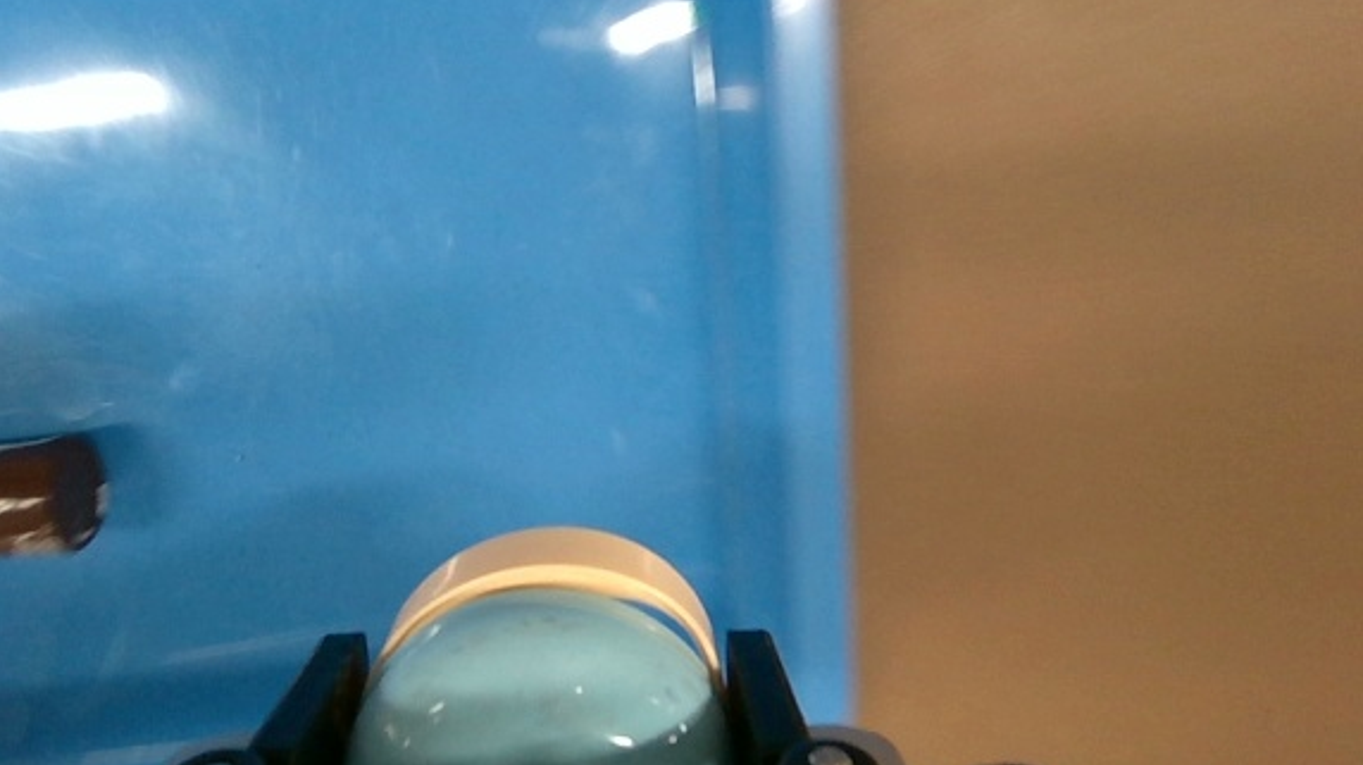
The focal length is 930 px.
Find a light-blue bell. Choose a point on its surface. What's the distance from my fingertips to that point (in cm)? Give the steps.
Where the fingertips would meet: pixel (545, 670), depth ≈ 16.4 cm
Light-blue bell: pixel (544, 716), depth ≈ 12.3 cm
Forward = object depth − fingertip depth = 12.3 − 16.4 = -4.1 cm
Right of the fingertips ≈ 0.3 cm
Down from the fingertips ≈ -0.9 cm
Straight-line distance = √(forward² + right² + down²) = √((-4.1)² + 0.3² + (-0.9)²) = 4.2 cm
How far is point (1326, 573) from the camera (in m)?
0.279
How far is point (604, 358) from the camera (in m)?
0.247
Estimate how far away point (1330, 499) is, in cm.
27.5
